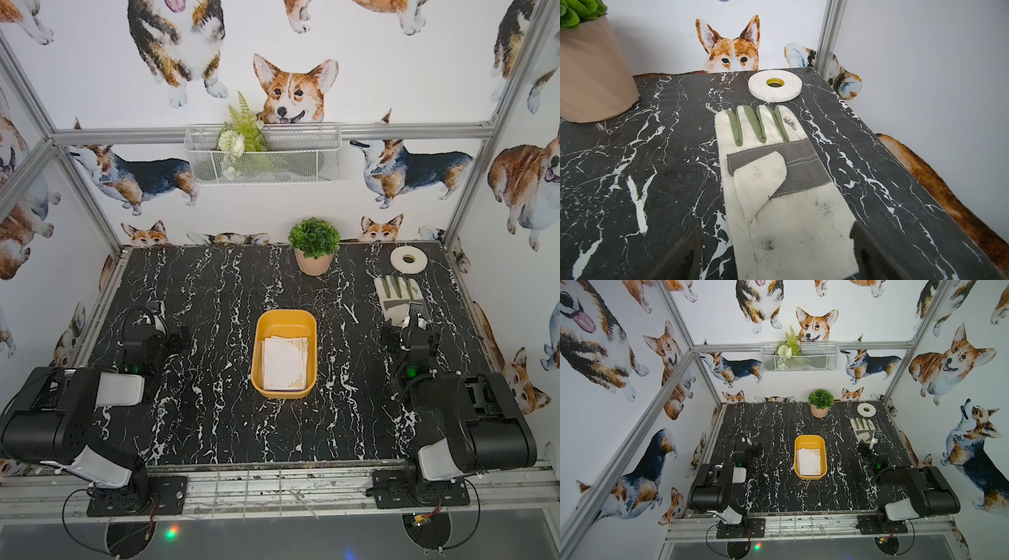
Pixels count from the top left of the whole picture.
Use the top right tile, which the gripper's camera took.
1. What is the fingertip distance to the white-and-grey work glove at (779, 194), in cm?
9.1
